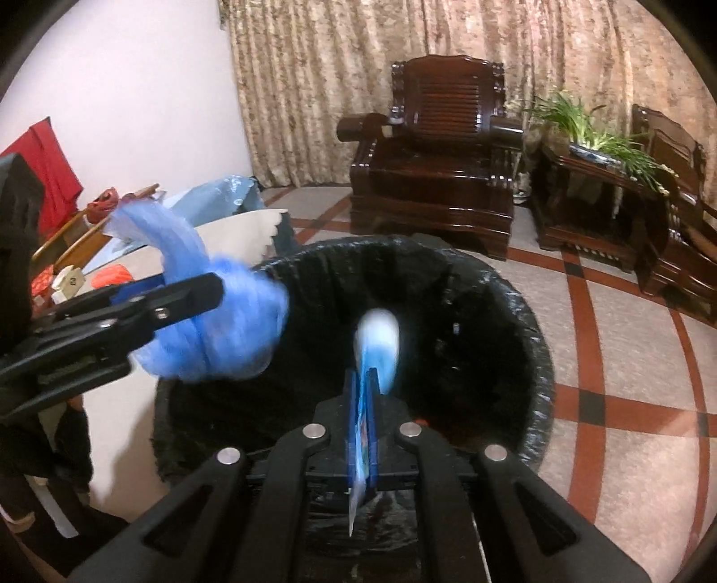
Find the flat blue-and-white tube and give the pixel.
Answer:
[375, 346]

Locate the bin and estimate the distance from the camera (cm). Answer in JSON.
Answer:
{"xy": [515, 314], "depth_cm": 21.2}

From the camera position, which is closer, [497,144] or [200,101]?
[497,144]

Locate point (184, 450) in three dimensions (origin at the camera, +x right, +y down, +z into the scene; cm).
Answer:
(-13.8, 11.4, 16.5)

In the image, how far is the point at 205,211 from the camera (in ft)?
2.487

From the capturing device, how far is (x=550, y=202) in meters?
1.022

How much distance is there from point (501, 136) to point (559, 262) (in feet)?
2.210

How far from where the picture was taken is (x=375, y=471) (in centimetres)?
6.7

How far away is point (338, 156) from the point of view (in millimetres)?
2035

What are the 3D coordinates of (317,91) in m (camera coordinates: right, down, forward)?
(-0.330, -1.699, 1.677)

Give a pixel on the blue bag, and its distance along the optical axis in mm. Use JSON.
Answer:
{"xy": [224, 331], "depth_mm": 143}

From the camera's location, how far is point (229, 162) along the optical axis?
2.104m

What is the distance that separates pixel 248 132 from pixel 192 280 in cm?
278.1

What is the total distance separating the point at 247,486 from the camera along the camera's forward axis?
0.061 m

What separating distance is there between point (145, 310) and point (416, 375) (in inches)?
12.63

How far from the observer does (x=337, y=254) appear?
12.68 inches

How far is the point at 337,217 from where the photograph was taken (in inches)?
65.18

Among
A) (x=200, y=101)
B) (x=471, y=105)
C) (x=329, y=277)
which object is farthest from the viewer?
(x=200, y=101)

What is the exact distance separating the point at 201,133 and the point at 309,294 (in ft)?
7.832

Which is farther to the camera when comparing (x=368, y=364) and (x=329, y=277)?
(x=329, y=277)
